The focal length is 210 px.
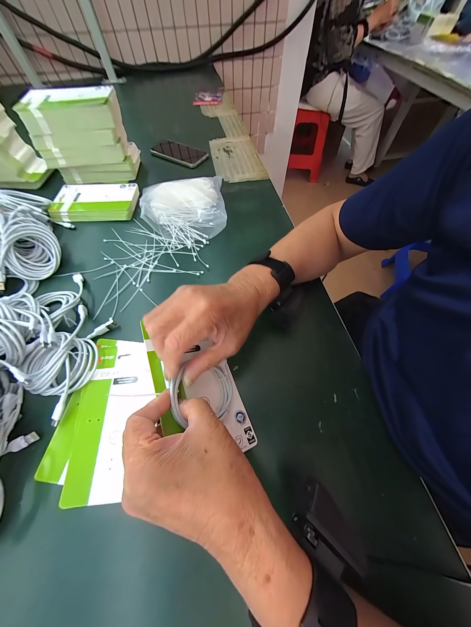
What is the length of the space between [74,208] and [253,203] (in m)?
0.389

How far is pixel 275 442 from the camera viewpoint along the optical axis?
0.289 metres

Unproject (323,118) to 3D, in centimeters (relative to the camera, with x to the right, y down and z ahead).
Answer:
(54.9, -122.8, 130.3)

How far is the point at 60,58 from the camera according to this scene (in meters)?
0.760

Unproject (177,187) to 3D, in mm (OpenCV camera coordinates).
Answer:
(-122, -264, 436)

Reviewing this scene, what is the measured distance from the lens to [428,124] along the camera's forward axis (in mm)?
1439

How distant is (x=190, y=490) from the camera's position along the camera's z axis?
0.144m

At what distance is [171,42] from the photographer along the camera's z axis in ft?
2.758

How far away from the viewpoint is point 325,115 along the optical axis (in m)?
1.289

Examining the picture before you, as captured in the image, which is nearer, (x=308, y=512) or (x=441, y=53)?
(x=308, y=512)

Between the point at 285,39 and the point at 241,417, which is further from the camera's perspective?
the point at 285,39

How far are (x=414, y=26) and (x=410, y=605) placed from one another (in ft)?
6.838

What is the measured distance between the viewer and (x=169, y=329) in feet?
0.653

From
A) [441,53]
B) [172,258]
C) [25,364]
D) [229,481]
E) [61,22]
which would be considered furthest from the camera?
[441,53]

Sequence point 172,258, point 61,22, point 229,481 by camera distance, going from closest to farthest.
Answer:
1. point 229,481
2. point 172,258
3. point 61,22

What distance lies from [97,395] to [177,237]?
0.312 meters

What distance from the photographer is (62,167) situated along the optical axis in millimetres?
473

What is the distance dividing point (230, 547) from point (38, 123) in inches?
27.60

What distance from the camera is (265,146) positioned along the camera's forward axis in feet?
4.119

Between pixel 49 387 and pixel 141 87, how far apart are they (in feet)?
3.732

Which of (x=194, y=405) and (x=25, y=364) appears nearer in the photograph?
(x=194, y=405)

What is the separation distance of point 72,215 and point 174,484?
0.540 m

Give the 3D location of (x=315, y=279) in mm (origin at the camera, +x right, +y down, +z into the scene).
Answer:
(136, -58, 356)
